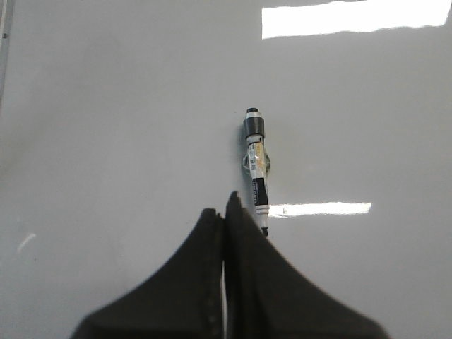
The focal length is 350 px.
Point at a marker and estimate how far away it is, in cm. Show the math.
Position in the image: (256, 162)
Edge pixels: (256, 108), (256, 215)
Span in pixels = 215 - 108 = 107 px
Physical span ≈ 11.7 cm
Distance from the camera = focal length × physical span / span in pixels = 350 × 11.7 / 107 = 38.3 cm
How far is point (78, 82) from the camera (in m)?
0.415
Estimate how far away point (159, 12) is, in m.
0.438
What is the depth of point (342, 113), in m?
0.401
